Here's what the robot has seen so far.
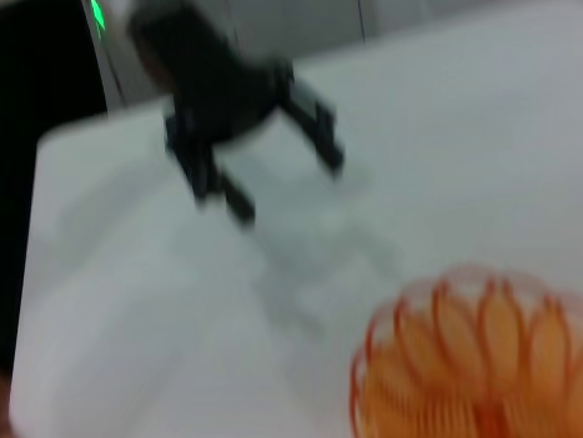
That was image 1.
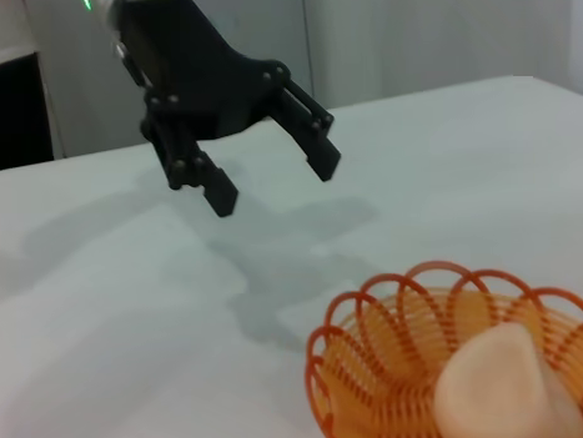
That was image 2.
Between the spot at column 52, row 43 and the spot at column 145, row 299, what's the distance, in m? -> 1.097 m
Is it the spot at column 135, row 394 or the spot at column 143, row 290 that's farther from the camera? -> the spot at column 143, row 290
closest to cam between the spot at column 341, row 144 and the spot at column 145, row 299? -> the spot at column 145, row 299
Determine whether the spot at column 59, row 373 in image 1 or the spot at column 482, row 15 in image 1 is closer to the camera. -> the spot at column 59, row 373 in image 1
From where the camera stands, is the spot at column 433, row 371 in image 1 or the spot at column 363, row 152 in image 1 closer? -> the spot at column 433, row 371 in image 1
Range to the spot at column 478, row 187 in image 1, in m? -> 0.583 m
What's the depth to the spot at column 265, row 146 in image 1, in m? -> 0.680 m
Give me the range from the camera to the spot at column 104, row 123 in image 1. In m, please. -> 0.770 m
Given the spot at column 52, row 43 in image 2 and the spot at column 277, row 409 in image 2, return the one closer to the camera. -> the spot at column 277, row 409 in image 2
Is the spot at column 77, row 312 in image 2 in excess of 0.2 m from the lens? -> yes
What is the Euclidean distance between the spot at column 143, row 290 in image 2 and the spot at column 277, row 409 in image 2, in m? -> 0.154 m
